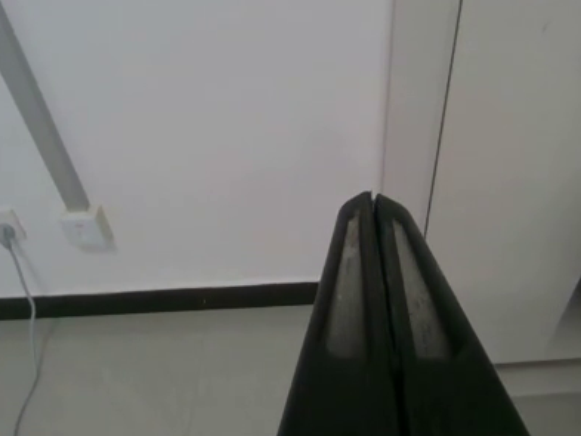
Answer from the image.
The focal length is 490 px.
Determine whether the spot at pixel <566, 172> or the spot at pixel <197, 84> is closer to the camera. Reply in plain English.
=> Between the spot at pixel <566, 172> and the spot at pixel <197, 84>, the one more in the foreground is the spot at pixel <566, 172>.
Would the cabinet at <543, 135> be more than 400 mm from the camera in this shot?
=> Yes
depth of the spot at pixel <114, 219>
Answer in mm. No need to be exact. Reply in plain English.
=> The spot at pixel <114, 219> is at a depth of 1061 mm.
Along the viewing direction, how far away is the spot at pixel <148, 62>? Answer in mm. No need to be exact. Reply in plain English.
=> Relative to the camera, the spot at pixel <148, 62> sits at a depth of 844 mm.
